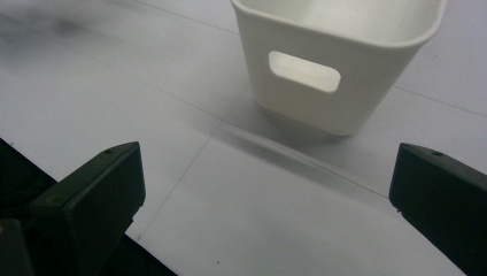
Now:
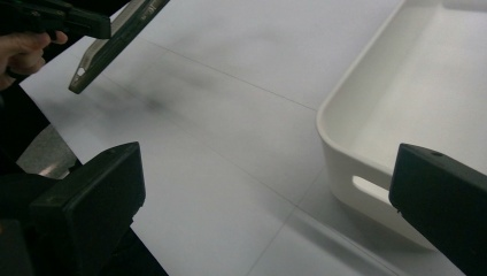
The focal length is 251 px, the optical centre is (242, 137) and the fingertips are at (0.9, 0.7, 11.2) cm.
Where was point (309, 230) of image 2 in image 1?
[235, 139]
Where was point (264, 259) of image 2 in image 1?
[191, 170]
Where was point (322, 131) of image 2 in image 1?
[235, 0]
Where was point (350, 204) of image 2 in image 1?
[273, 107]
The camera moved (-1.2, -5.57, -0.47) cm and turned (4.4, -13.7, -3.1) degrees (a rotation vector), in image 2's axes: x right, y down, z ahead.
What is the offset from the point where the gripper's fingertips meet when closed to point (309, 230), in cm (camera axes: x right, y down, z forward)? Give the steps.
Match in image 1: (235, 139)
Lens distortion: small
With the camera's turn undone = (235, 139) rotated by (-4.4, 13.7, 3.1) degrees = (295, 160)
Parallax in y = 160 - 230 = -70 px
Pixels from centre = 160 - 137 = 23 px
Depth = (focal length * move down - pixels from centre * move ahead) / parallax = (251 * (-5.57) - 23 * (-0.47)) / (-70) = (-1398.07 - (-10.81)) / (-70) = -1387.26 / (-70) = 19.8 cm
Right of the camera = (x - centre x) * depth / focal length = (309 - 242) * 19.8 / 251 = 5.3 cm
Down from the camera = (y - centre y) * depth / focal length = (230 - 137) * 19.8 / 251 = 7.3 cm
Offset = (right, down, depth) - fingertips = (5.3, 7.3, 19.8) - (0.9, 0.7, 11.2) = (4.4, 6.6, 8.6) cm
Would the fingertips close on that exact spot? no
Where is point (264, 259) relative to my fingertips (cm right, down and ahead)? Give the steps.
Match in image 1: (191, 170)
Lens distortion: small
With the camera's turn undone = (191, 170) rotated by (-4.4, 13.7, 3.1) degrees = (249, 188)
Parallax in y = 188 - 259 = -71 px
Pixels from centre = 188 - 137 = 51 px
Depth = (focal length * move down - pixels from centre * move ahead) / parallax = (251 * (-5.57) - 51 * (-0.47)) / (-71) = (-1398.07 - (-23.97)) / (-71) = -1374.1 / (-71) = 19.4 cm
Right of the camera = (x - centre x) * depth / focal length = (264 - 242) * 19.4 / 251 = 1.7 cm
Down from the camera = (y - centre y) * depth / focal length = (259 - 137) * 19.4 / 251 = 9.4 cm
Offset = (right, down, depth) - fingertips = (1.7, 9.4, 19.4) - (0.9, 0.7, 11.2) = (0.8, 8.7, 8.2) cm
Would the fingertips close on that exact spot? no
